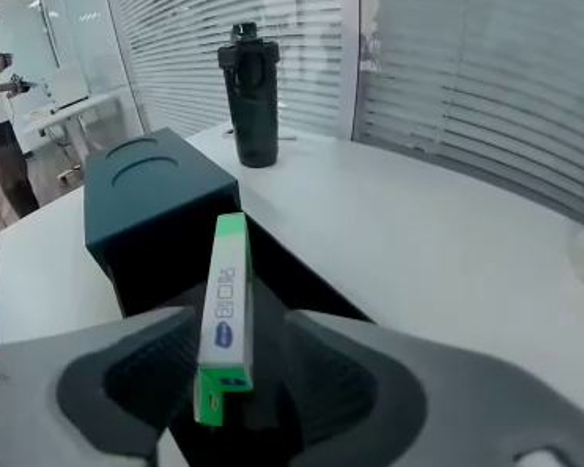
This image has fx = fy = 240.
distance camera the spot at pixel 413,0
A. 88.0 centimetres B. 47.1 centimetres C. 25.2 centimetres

C

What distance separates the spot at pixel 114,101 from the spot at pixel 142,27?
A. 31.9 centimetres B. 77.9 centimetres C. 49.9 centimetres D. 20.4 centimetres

B

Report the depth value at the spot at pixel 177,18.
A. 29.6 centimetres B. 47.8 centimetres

B

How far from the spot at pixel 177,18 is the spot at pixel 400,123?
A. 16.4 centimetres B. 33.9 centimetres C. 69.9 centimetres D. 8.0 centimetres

C

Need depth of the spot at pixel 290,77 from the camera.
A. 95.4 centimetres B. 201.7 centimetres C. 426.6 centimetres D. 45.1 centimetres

D

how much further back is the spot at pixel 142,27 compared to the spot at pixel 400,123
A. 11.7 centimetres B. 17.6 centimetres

B

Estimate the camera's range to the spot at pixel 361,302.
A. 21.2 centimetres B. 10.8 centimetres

A

